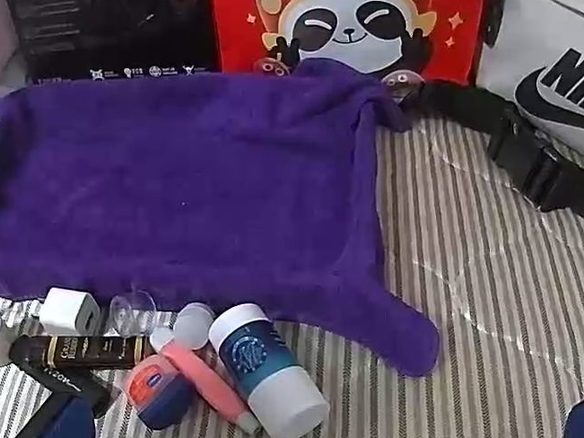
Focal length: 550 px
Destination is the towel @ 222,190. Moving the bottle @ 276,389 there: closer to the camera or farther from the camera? farther
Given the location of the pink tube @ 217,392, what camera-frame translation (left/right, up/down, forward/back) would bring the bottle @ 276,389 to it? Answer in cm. 3.6 to the left, then 0.9 down, then 2.0 forward
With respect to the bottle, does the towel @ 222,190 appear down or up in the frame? up
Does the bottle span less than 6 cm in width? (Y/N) Y
